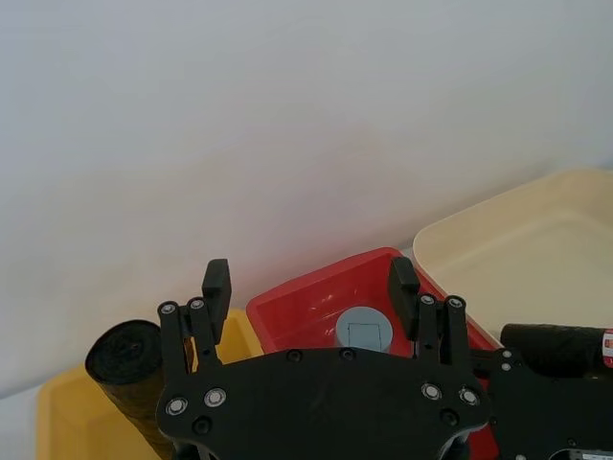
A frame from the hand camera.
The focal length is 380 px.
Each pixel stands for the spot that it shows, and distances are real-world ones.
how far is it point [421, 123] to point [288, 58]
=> 176 mm
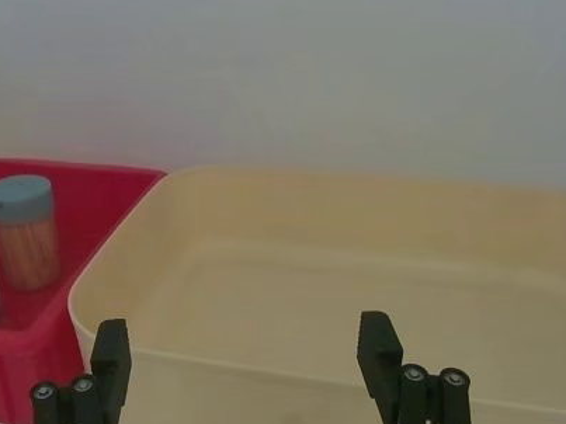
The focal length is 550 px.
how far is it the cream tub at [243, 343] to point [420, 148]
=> 229 mm
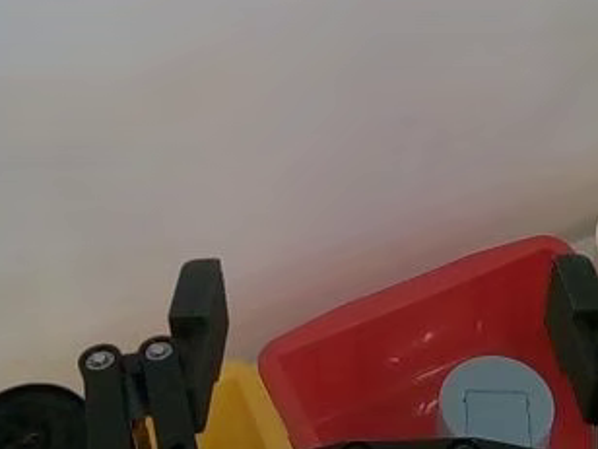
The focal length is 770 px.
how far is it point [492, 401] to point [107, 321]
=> 192 mm
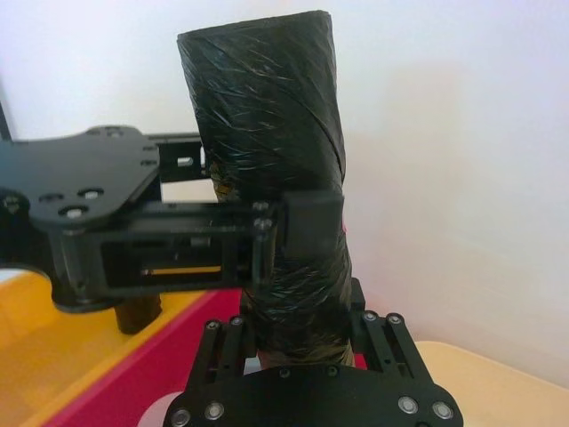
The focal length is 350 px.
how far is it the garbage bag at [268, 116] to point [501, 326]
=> 318 mm
